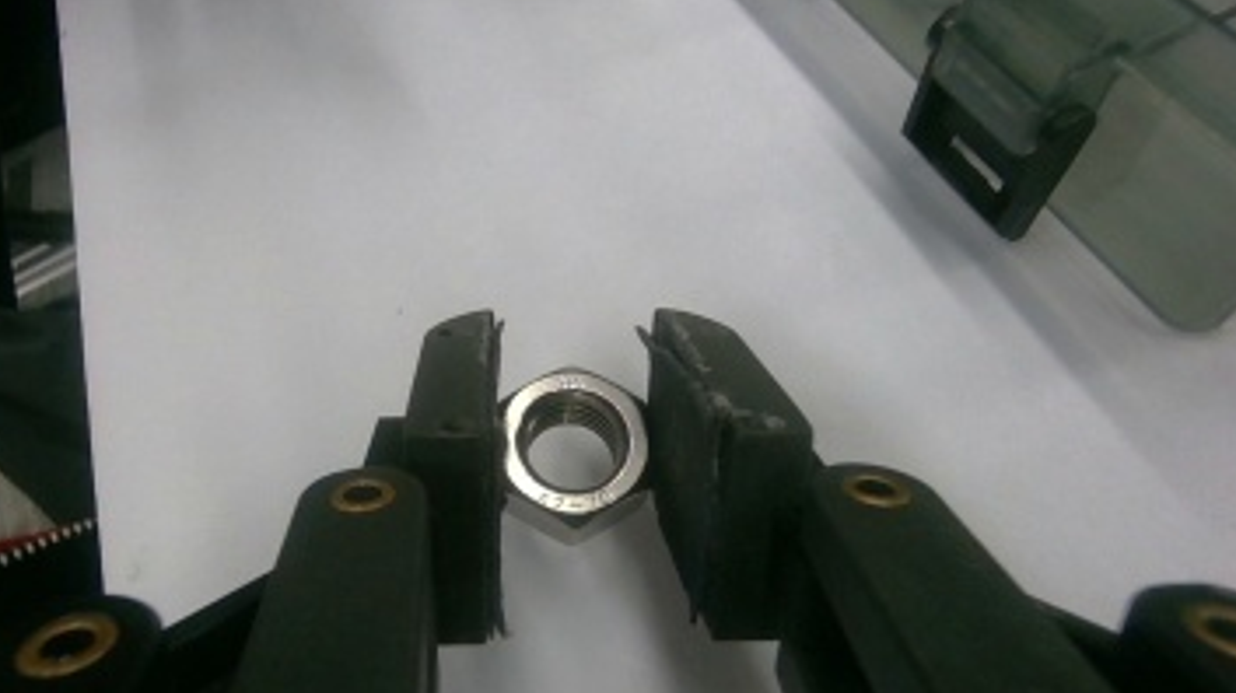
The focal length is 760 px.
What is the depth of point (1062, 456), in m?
0.105
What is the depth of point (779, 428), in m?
0.072
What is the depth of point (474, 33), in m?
0.178
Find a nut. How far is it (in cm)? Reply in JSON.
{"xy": [568, 397], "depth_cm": 9.9}
